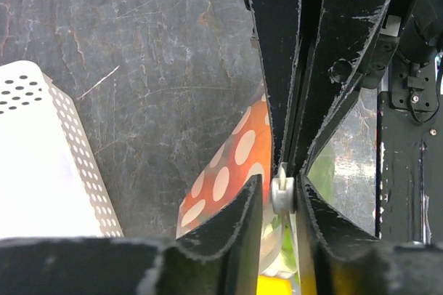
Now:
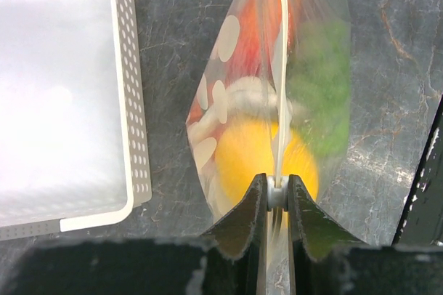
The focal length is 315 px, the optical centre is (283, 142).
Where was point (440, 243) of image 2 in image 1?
[415, 242]
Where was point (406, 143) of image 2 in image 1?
[359, 164]
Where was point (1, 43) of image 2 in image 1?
out of view
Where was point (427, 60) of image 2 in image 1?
hidden
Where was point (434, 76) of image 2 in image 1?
[365, 98]
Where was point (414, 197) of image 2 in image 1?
[381, 210]
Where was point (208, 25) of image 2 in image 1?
[152, 112]
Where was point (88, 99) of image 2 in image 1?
[56, 216]
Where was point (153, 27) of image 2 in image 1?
[101, 129]
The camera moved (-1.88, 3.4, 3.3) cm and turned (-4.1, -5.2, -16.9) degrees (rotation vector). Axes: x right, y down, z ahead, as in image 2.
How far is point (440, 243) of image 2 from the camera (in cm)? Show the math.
Match in image 1: (415, 242)
Lens distortion: small
With the camera's turn undone = (415, 242) rotated by (4.1, 5.2, 16.9) degrees = (413, 260)
Disparity in x = 413 - 440 = -27 px
Pixels from centre = 413 - 283 = 130 px
Depth = (focal length · move right - pixels from centre · move ahead) / disparity = (315 · (-1.88) - 130 · 3.3) / (-27) = (-592.2 - 429) / (-27) = -1021.2 / (-27) = 37.8 cm
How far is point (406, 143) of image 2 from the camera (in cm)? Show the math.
Match in image 1: (359, 164)
Lens distortion: small
With the camera's turn undone = (359, 164) rotated by (4.1, 5.2, 16.9) degrees = (382, 168)
Disparity in y = 168 - 143 = 25 px
Pixels from centre = 168 - 142 = 26 px
Depth = (focal length · move down - pixels from centre · move ahead) / disparity = (315 · 3.4 - 26 · 3.3) / 25 = (1071 - 85.8) / 25 = 985.2 / 25 = 39.4 cm
